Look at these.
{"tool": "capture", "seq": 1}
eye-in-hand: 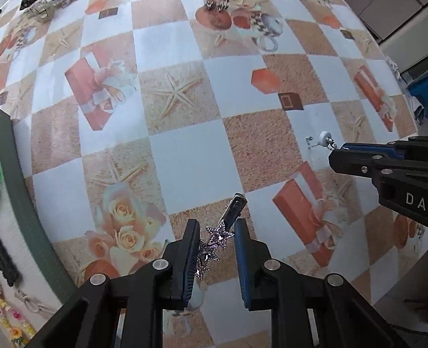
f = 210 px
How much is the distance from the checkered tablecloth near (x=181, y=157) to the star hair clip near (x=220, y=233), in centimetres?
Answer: 7.1 centimetres
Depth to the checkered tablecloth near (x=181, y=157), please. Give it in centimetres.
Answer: 16.5 centimetres
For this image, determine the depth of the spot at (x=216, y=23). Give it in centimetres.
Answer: 19.0 centimetres
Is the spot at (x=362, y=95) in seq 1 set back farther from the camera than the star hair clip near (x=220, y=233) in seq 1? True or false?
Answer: true
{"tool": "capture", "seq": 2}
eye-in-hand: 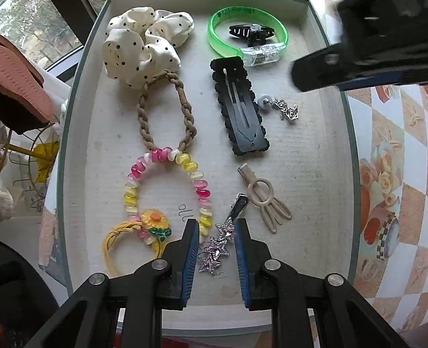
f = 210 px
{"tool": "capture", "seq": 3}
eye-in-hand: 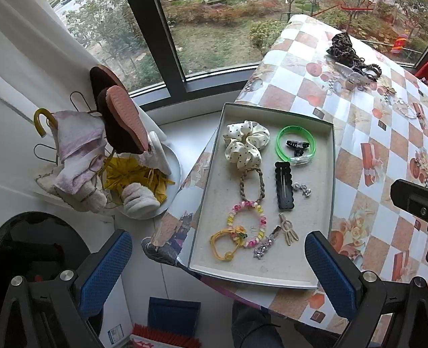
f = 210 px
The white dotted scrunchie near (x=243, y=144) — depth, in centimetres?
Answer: 32.4 centimetres
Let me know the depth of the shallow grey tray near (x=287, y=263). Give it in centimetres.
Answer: 30.3 centimetres
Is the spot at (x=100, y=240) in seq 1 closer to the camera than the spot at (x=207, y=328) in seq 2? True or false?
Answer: false
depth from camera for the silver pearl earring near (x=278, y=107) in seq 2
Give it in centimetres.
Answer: 15.5 centimetres
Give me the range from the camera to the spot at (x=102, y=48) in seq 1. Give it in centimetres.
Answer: 16.8 centimetres
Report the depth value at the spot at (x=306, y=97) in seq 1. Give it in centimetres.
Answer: 19.0 centimetres
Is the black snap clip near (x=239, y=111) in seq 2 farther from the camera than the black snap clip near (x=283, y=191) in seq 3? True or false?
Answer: false
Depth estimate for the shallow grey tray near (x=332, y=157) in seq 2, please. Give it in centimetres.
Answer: 15.2 centimetres
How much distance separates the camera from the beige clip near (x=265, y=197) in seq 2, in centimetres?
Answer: 14.8 centimetres
